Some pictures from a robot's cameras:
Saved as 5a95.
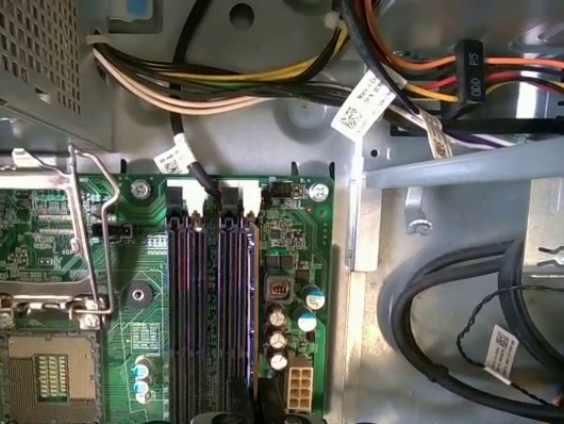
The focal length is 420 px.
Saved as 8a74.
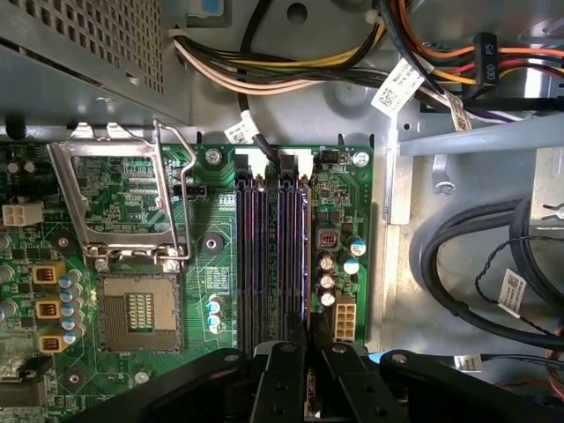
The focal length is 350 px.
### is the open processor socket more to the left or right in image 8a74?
left

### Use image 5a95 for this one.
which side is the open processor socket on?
left

